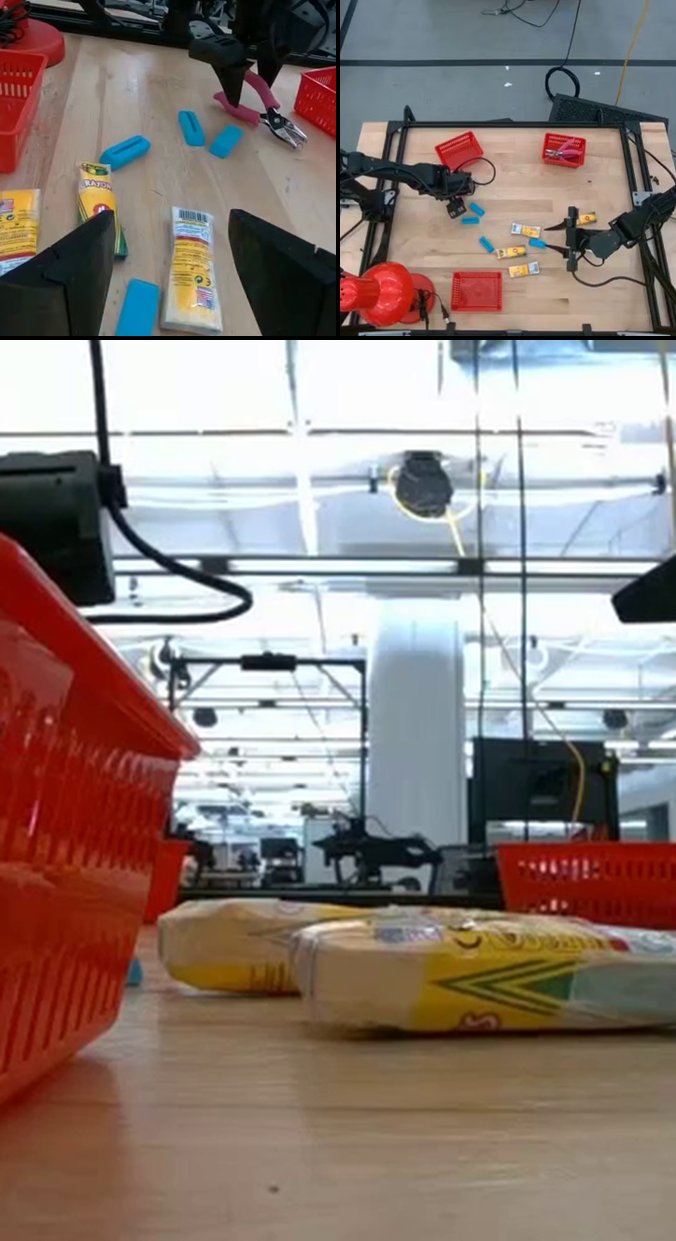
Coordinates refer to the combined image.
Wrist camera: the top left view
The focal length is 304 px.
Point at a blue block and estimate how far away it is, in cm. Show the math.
Pixel: (141, 308)
Opposite edges: (122, 306), (157, 314)
Apparent size = sqrt((157 - 122)**2 + (314 - 306)**2) = 36 px
Actual size ~ 2.4 cm
Distance from the camera = focal length * actual size / apparent size = 304 * 2.4 / 36 = 20.3 cm
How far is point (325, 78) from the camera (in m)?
0.48
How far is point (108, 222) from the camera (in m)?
0.09
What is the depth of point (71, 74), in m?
0.44
